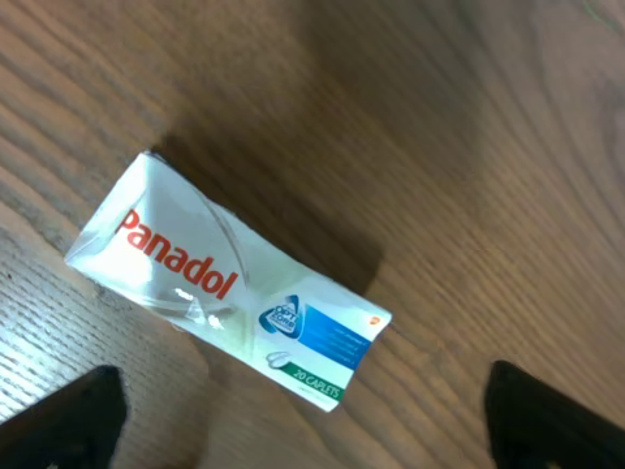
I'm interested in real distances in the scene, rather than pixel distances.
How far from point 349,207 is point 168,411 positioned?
0.416ft

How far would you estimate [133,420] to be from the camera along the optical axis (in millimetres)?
184

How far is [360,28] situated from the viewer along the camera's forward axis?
8.02 inches

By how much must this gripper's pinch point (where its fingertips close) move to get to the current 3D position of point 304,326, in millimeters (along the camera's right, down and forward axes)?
(1, 4, 78)

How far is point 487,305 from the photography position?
24.2 cm

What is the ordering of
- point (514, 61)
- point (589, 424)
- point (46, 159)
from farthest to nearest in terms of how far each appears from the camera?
point (514, 61), point (46, 159), point (589, 424)

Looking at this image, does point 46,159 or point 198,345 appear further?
point 198,345

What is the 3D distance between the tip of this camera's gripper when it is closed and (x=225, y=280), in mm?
72

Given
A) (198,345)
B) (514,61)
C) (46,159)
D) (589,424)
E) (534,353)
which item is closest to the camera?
(589,424)

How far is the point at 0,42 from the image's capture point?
6.16 inches

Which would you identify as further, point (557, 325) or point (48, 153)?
point (557, 325)

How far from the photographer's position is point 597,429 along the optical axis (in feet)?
0.21

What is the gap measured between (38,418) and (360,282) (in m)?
0.16

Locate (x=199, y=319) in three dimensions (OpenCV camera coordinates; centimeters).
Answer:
(-4.3, 3.2, 15.8)

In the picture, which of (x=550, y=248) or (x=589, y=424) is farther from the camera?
(x=550, y=248)

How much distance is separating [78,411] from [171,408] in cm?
12.5

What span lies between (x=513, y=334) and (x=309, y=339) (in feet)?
0.46

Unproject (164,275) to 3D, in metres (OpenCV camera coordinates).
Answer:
(-0.054, 0.015, 0.151)

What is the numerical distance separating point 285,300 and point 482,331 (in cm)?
13.2

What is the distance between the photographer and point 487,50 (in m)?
0.23

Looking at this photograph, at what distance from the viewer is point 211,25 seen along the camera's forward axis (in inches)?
7.14

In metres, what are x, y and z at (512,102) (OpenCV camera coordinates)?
(0.110, -0.073, 0.236)

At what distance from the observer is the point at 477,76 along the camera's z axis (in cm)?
22.7

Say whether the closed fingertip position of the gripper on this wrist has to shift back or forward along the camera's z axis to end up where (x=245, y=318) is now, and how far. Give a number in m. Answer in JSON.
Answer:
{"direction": "forward", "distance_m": 0.069}

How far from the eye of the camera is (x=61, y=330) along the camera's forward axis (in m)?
0.17

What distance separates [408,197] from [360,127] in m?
0.04

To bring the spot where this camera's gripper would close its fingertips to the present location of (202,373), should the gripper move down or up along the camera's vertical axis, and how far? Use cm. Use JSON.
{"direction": "down", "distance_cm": 3.0}
